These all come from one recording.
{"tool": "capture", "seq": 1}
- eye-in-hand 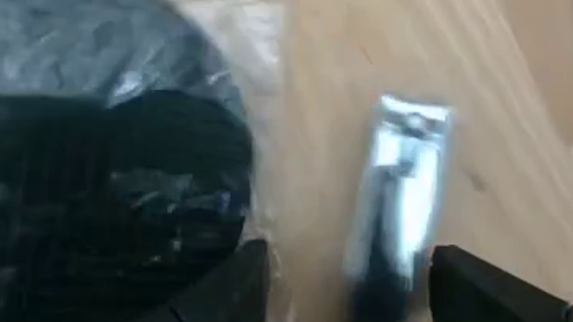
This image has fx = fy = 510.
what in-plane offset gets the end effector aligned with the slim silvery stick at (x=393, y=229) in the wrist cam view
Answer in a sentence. To face the slim silvery stick at (x=393, y=229) head-on, the hand should translate 1.0 cm to the right and 0.8 cm up.
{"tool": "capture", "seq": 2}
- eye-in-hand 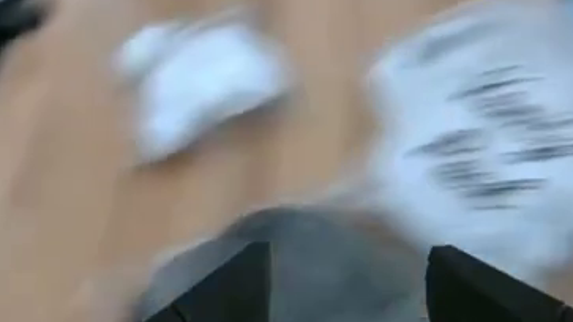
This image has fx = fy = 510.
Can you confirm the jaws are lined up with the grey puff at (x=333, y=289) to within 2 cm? no
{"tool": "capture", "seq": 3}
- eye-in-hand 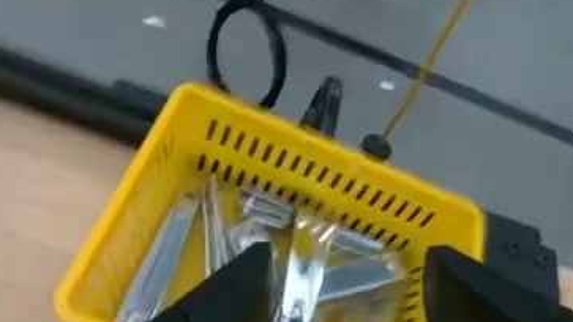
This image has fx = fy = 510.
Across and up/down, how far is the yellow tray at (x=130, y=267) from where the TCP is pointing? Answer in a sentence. Aligning the claw with the yellow tray at (x=130, y=267) in the end effector's frame takes 8.0 cm to the left and 5.4 cm down.
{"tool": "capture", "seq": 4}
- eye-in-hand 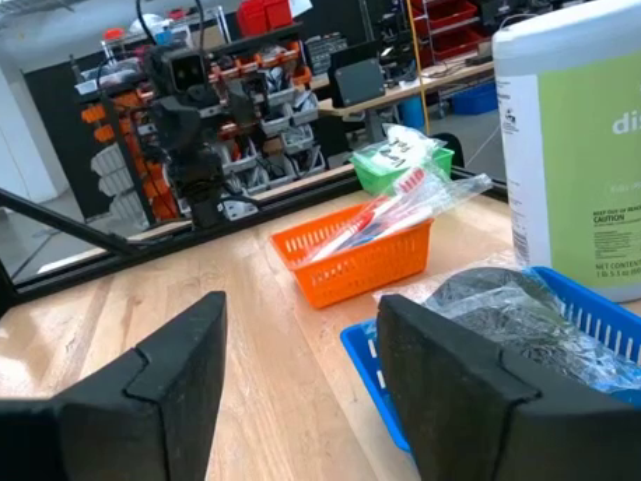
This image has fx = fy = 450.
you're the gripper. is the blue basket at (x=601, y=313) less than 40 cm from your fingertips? yes
